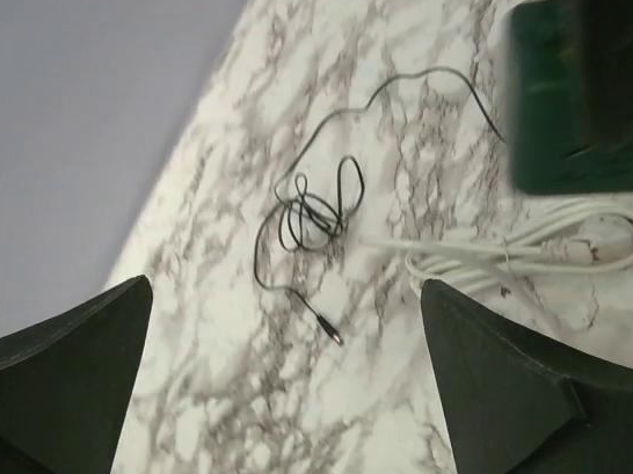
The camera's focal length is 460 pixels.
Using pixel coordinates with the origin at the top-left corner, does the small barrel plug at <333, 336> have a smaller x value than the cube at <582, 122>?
Yes.

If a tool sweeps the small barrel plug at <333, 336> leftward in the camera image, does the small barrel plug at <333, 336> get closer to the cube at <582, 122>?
No.

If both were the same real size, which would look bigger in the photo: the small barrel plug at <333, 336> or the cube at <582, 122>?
The cube.

